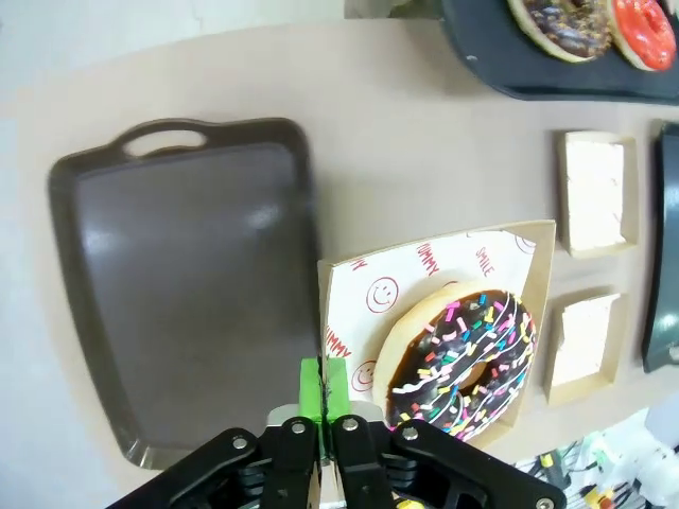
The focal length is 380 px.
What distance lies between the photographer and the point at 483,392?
7.07 inches

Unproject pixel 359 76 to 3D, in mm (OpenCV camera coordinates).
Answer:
(26, -188, 359)

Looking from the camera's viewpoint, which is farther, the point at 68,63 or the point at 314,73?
the point at 68,63

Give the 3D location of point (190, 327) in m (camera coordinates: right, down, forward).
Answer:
(-0.155, 0.071, 0.394)

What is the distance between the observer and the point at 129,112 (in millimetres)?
342

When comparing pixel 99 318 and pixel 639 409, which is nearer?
pixel 99 318

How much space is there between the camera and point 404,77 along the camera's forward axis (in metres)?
0.364

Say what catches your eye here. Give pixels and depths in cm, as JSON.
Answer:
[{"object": "donut", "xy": [462, 362], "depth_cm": 16.5}, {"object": "box", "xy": [446, 260], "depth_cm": 16.2}]

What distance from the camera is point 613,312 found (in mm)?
453

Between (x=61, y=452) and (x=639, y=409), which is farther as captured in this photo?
(x=639, y=409)

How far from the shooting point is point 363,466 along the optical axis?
0.083 m

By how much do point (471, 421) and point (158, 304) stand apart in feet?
1.093

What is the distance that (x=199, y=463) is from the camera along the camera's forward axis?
87 mm

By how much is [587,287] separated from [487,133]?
255 millimetres

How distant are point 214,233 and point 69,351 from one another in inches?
9.84

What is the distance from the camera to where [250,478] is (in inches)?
3.55

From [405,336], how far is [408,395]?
0.029 meters

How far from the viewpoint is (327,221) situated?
0.388 meters
